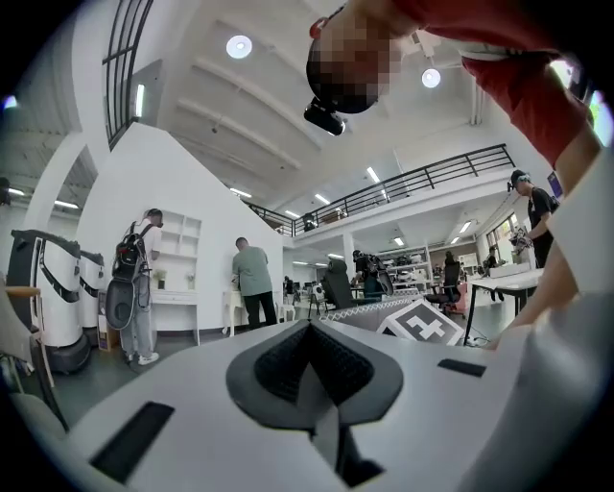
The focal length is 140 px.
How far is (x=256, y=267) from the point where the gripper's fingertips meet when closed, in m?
2.21

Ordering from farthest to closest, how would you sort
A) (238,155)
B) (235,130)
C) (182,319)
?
(238,155) > (235,130) > (182,319)

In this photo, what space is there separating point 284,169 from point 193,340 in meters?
6.08

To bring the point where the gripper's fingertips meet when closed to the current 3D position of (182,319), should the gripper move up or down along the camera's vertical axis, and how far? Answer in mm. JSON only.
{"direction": "down", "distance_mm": 1046}

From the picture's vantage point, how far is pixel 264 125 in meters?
3.77

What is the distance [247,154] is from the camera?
4.66 metres

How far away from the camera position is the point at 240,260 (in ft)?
7.02

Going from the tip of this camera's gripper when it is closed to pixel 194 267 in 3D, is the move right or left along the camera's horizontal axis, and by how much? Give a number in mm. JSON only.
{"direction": "left", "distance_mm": 1747}

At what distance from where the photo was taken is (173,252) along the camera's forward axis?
1678mm

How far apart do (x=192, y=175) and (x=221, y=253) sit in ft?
5.01

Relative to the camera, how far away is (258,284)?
6.927 ft

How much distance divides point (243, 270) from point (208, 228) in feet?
3.16

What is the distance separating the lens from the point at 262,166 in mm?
5290

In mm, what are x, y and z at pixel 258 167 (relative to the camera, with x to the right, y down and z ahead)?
(-1982, -3186, 5321)

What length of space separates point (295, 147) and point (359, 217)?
3471 mm

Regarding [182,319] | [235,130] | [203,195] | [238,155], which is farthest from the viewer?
[238,155]

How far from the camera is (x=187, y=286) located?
176.1cm

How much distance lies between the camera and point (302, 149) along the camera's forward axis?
4797 mm

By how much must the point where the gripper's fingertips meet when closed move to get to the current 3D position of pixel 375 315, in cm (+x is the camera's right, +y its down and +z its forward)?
(10.9, 6.7, 11.2)

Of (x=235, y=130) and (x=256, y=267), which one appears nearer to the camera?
(x=256, y=267)

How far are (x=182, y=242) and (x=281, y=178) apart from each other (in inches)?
203.38

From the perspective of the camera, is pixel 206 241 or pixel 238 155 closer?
pixel 206 241

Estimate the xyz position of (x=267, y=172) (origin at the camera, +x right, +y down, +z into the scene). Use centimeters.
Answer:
(-168.6, -309.2, 560.3)

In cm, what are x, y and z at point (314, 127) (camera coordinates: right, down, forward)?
(22.8, -393.3, 401.6)

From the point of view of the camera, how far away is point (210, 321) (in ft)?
6.30

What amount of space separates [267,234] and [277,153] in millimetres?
3461

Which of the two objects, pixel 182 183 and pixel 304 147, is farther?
pixel 304 147
